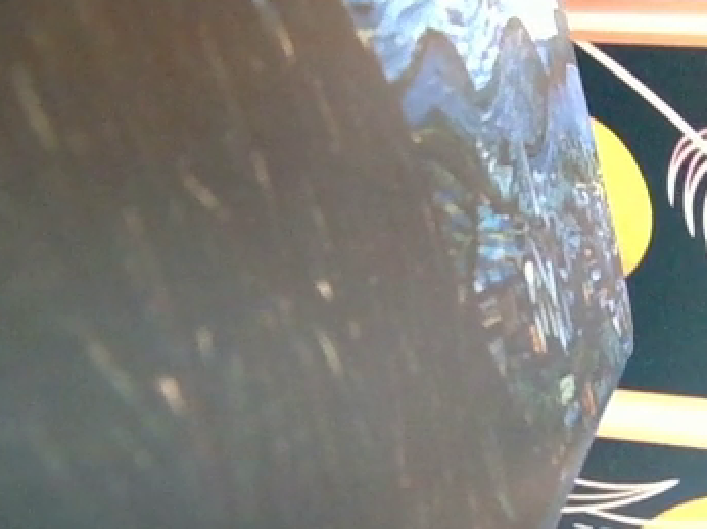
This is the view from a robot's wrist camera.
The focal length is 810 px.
Distance of the spot at 667,458 relative to the spot at 681,282? I need it in meters.
Roughly 0.152 metres.
Tell me the distance from the camera to the spot at 681,282. I need it in meters.
Roughly 0.730 metres.
Give the depth of the spot at 661,186 relative to the camera. I need it in meters.
Roughly 0.746 metres.
Can you measure the spot at 622,205 to the spot at 661,9? I need it in meters.
Roughly 0.180 metres.
